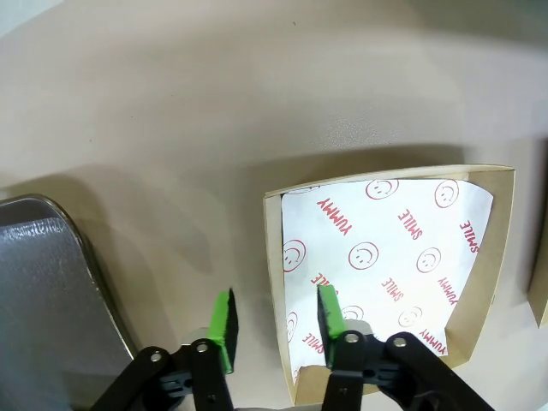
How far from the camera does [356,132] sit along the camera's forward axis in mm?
150

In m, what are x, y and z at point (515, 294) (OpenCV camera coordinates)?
(0.202, 0.071, 0.195)

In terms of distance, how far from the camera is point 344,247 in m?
0.169

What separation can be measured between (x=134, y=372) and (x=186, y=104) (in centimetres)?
12.0

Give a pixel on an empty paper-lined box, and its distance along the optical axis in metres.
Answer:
(385, 258), 0.172 metres

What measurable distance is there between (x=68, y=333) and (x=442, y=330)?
28.0 cm

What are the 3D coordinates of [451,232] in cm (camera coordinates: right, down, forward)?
(11.0, 1.4, 16.9)

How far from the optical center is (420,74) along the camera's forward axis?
14.1 centimetres

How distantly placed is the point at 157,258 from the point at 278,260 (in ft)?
0.231

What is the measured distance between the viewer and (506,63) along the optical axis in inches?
5.42

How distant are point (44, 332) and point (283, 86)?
24.6 cm

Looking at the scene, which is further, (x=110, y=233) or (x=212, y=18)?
(x=110, y=233)

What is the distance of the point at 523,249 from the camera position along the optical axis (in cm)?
18.0

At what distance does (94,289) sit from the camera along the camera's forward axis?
17.0 cm

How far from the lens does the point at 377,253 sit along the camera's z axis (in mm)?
171

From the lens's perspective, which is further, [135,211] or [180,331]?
[180,331]

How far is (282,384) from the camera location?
8.10 inches

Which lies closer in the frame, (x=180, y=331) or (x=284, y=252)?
(x=284, y=252)
